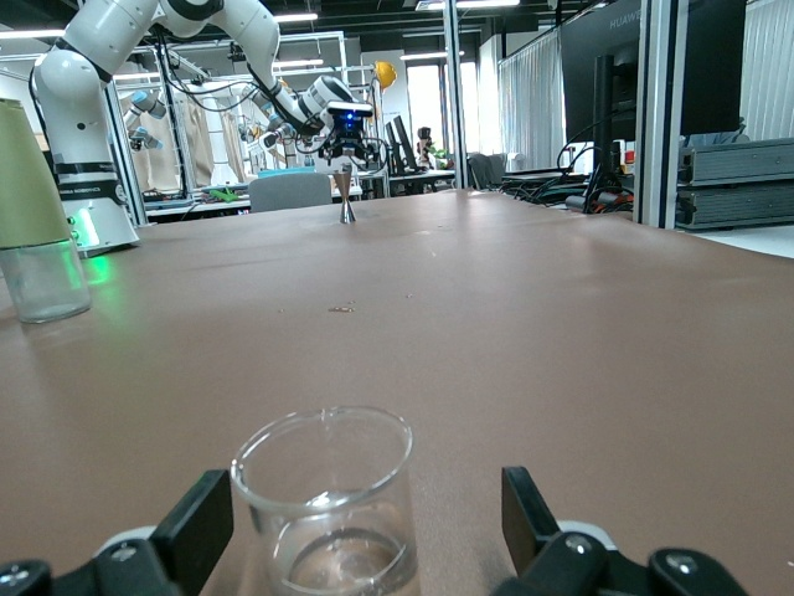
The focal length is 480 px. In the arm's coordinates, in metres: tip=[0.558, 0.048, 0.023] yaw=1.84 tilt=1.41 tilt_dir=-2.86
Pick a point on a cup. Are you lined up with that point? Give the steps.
Cup: pixel (320, 477)
Spot straight below the gripper: (377, 552)
Offset right in the picture ≈ -0.027 m
Offset up in the picture ≈ 0.047 m
Picture right, in the arm's axes = (cos(yaw), sin(yaw)) = (cos(1.84), sin(1.84)) = (-0.266, 0.964)
Picture up, in the arm's axes = (-sin(yaw), cos(yaw)) = (-0.964, -0.266)
Move = offset right × picture right + offset up × picture up = -0.027 × (-0.266, 0.964) + 0.047 × (-0.964, -0.266) = (-0.038, -0.039) m
New position = tip + move = (0.558, 0.048) + (-0.038, -0.039) = (0.520, 0.009) m
Distance to move = √((-0.038)² + (-0.039)²) = 0.054 m
Lined up (within 0.02 m)? 0.054 ≥ 0.02, so no
